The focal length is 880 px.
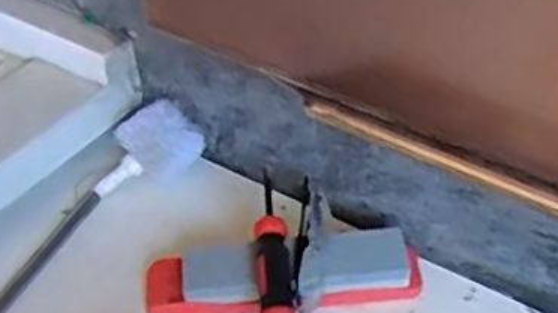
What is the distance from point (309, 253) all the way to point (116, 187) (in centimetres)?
23.7

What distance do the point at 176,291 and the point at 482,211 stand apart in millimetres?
275

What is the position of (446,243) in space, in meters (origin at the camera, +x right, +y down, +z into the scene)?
(0.152, 0.079, 0.791)

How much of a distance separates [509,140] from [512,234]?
485 mm

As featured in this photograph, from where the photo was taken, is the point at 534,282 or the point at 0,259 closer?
the point at 534,282

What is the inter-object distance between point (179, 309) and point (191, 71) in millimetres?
254

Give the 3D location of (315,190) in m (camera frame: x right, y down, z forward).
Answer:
(0.034, 0.031, 0.796)

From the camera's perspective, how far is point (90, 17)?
935mm

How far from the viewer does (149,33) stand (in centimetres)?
88.1

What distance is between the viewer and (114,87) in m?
0.906

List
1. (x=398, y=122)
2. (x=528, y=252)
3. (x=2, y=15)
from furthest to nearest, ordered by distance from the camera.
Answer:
(x=2, y=15) > (x=528, y=252) > (x=398, y=122)

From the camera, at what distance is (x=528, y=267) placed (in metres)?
0.749

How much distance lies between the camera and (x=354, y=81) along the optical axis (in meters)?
0.319

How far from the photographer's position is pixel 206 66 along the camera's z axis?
86.8 cm

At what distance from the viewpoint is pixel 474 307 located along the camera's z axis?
780mm

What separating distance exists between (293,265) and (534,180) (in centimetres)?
48.1

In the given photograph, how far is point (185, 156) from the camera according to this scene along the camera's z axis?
88.7 centimetres

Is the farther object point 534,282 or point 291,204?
point 291,204

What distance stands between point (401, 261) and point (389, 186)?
72 millimetres

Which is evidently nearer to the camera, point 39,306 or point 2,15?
point 39,306

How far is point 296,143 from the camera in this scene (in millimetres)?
842

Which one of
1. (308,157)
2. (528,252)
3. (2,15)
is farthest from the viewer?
(2,15)

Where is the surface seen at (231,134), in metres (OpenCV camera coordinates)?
(-0.048, -0.023, 0.898)
